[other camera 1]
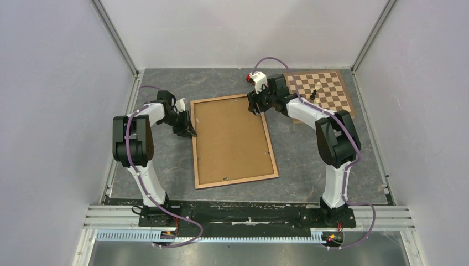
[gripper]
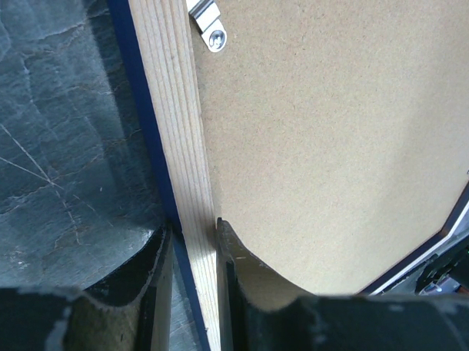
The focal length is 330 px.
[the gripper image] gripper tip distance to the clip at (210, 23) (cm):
8
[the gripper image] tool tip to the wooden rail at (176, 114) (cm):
6
